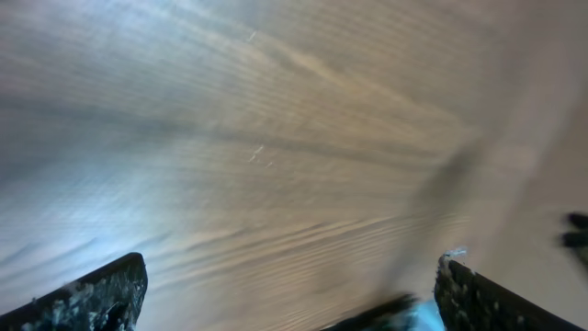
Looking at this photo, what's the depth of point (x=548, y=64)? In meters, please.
I'd estimate 0.54 meters.
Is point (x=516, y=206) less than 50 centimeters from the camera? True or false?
false
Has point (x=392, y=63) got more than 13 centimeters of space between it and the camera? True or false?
true
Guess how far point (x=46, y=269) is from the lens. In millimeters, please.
It's about 193 millimeters away.
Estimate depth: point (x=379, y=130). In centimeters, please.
That's 33 centimeters.
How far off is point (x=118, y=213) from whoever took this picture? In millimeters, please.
The camera is 204 millimeters from point (x=118, y=213).
